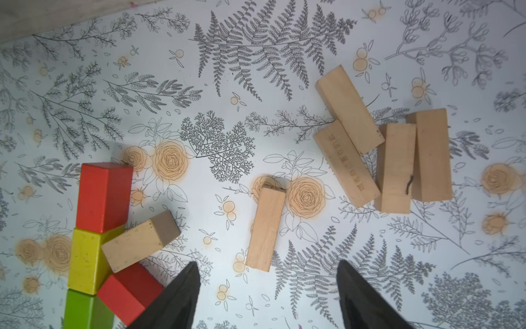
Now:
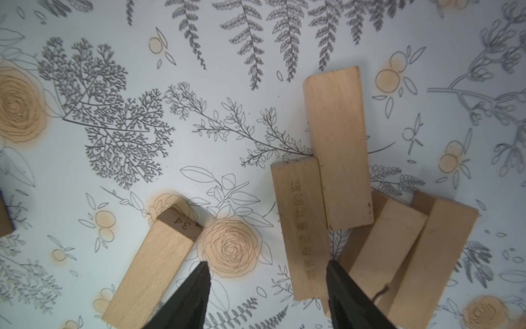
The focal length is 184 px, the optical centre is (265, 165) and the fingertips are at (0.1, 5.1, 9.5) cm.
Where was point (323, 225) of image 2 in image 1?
[356, 154]
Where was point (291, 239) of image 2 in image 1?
[340, 169]
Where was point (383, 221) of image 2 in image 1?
[390, 137]
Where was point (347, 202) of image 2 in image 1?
[364, 134]
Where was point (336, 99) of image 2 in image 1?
[336, 85]
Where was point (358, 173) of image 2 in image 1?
[364, 116]
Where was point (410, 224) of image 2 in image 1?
[407, 132]
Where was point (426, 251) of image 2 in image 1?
[426, 145]
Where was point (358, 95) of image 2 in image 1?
[346, 78]
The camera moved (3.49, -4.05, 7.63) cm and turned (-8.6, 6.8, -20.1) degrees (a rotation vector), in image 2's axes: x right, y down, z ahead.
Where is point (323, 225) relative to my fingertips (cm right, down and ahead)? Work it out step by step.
Match in image 1: (356, 154)
Lens distortion: small
Without the rotation = (356, 154) rotated by (8.6, -6.8, 20.1) degrees = (334, 155)
Disparity in y = 155 - 225 = -70 px
Pixels from centre = 155 - 165 = -10 px
Depth = (focal length · move down - pixels from centre · move ahead) / disparity = (184 · (-4.05) - (-10) · 7.63) / (-70) = (-745.2 - (-76.3)) / (-70) = -668.9 / (-70) = 9.6 cm
Right of the camera ≈ 3.0 cm
Down from the camera ≈ 2.9 cm
Offset = (right, down, depth) - fingertips = (3.0, 2.9, 9.6) - (0.1, 5.1, 9.5) = (2.9, -2.2, 0.1) cm
Would closing now pinch that exact spot? no
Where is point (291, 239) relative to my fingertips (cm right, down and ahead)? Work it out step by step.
Match in image 1: (340, 169)
Lens distortion: small, but non-square pixels can throw off triangulation
Depth ≈ 10.5 cm
Right of the camera ≈ 1.5 cm
Down from the camera ≈ 3.9 cm
Offset = (right, down, depth) - fingertips = (1.5, 3.9, 10.5) - (0.1, 5.1, 9.5) = (1.4, -1.2, 1.0) cm
Would closing now pinch that exact spot? maybe
